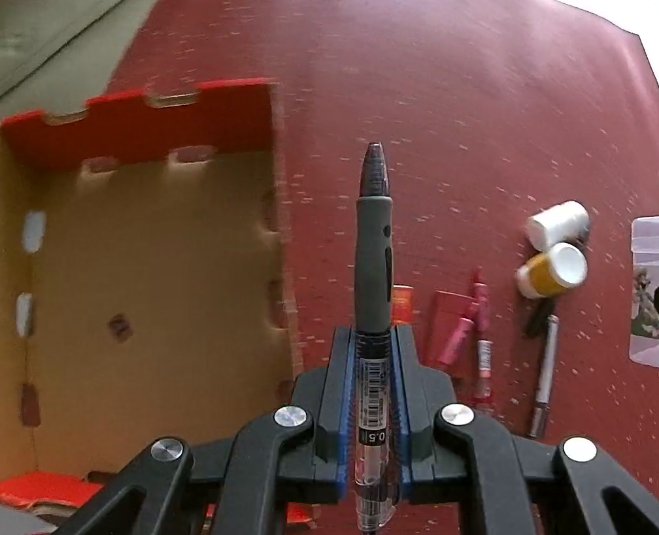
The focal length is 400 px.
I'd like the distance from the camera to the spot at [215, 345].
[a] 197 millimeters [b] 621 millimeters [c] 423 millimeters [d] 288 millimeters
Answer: [d]
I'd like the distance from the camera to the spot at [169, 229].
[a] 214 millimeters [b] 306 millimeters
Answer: [b]
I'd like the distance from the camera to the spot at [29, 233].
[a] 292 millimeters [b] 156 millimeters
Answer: [a]
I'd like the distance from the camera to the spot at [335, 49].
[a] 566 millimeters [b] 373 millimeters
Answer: [b]
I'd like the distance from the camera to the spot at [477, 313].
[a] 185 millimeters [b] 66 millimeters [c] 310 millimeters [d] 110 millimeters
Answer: [c]
